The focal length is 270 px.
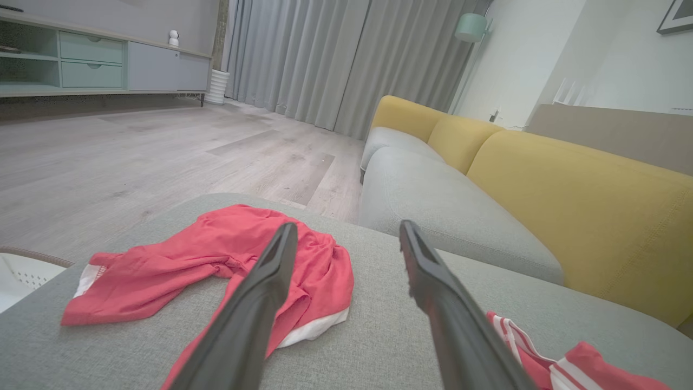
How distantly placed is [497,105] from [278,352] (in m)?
2.633

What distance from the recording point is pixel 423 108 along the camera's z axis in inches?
112.49

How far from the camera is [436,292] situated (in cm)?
7.4

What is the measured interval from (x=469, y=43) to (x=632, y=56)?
94.18 inches

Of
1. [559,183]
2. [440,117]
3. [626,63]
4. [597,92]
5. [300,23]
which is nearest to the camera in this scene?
[559,183]

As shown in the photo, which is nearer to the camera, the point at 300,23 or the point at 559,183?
the point at 559,183

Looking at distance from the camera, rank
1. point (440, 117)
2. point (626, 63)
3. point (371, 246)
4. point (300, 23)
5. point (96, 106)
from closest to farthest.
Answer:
1. point (371, 246)
2. point (626, 63)
3. point (96, 106)
4. point (440, 117)
5. point (300, 23)

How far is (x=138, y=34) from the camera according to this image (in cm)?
214.6

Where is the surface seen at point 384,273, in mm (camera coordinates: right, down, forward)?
(55, 95, 371)

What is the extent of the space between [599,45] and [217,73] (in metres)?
3.359

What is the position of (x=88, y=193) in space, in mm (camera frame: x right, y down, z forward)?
(-952, -50, 939)

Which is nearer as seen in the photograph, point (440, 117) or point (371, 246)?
point (371, 246)

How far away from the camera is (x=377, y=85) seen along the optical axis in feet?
11.851

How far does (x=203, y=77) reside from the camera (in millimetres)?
2642

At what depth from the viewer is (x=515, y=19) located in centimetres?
238.0

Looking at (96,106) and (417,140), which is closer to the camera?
(96,106)

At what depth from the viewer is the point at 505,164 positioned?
131.3 centimetres

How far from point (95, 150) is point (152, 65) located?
3.648 ft

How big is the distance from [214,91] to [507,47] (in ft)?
10.158

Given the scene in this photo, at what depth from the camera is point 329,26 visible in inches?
132.79

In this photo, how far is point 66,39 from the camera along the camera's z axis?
4.353 ft

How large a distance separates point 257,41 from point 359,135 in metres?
1.858

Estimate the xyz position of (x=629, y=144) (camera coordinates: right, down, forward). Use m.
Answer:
(1.155, -0.251, 1.008)
